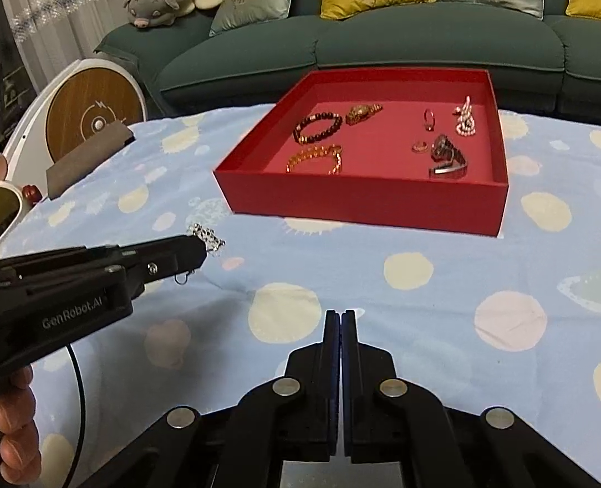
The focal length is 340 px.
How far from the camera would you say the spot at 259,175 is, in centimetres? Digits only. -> 27.2
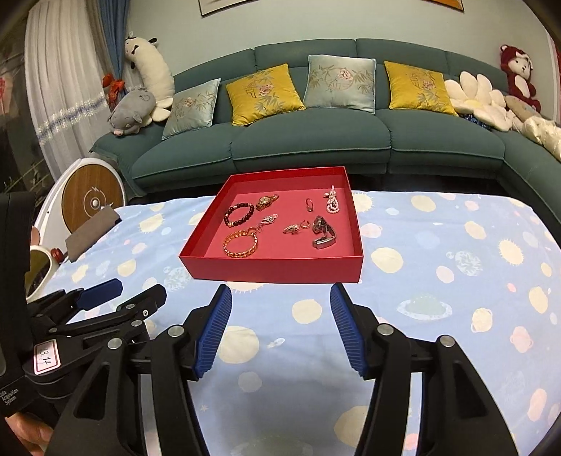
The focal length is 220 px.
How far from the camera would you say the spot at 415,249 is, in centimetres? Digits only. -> 28.4
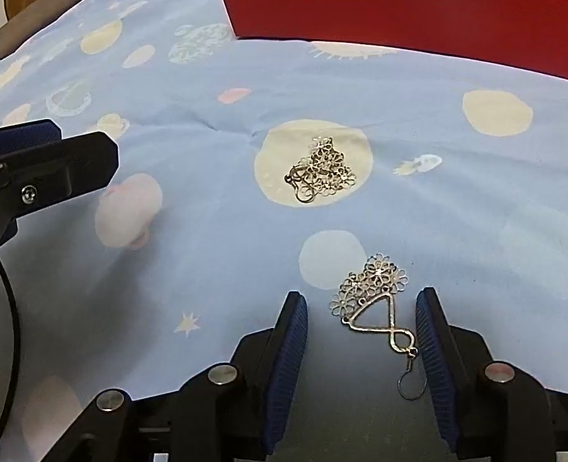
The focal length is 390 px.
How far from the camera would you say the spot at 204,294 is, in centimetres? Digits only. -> 14.7
